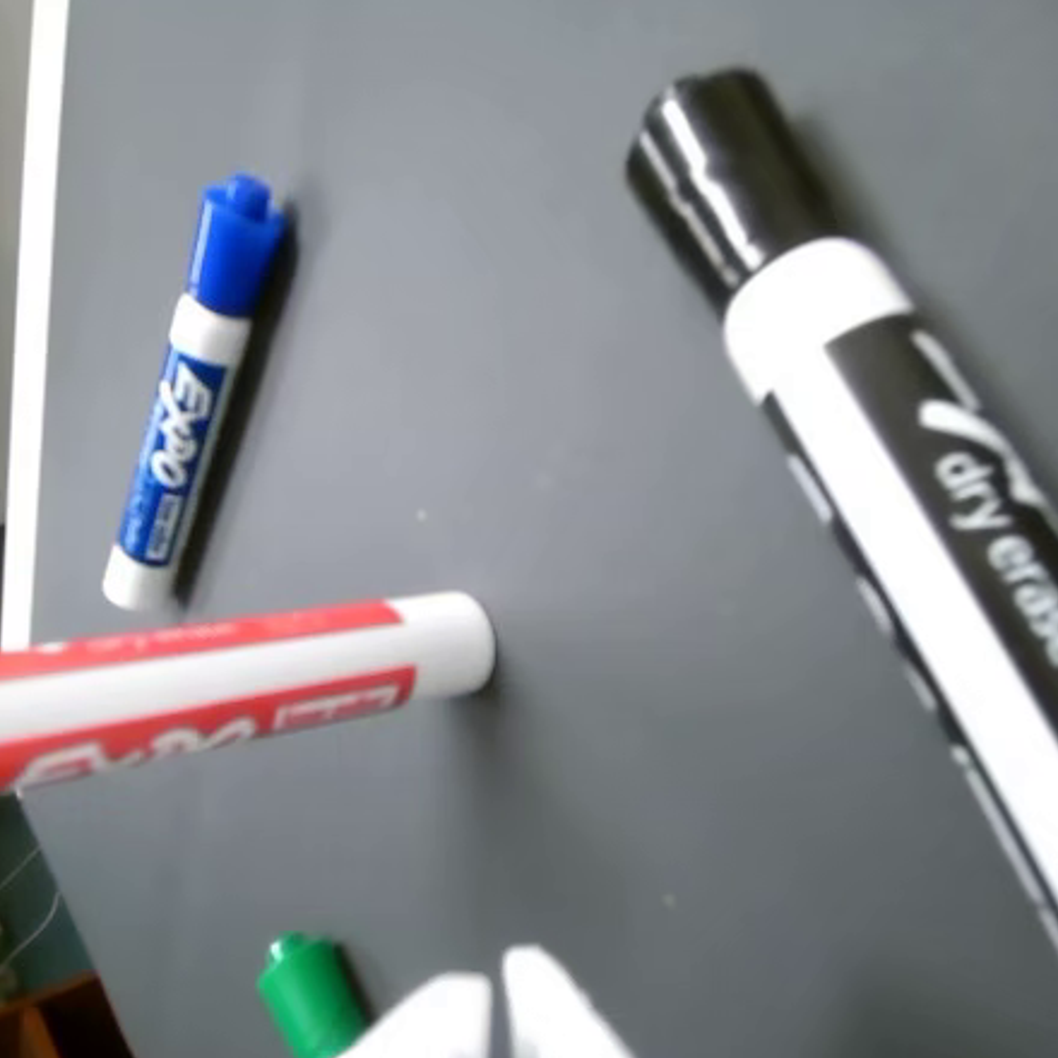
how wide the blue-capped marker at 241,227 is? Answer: That'd be about 1.5 cm.
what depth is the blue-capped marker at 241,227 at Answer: It's roughly 16.3 cm from the lens.
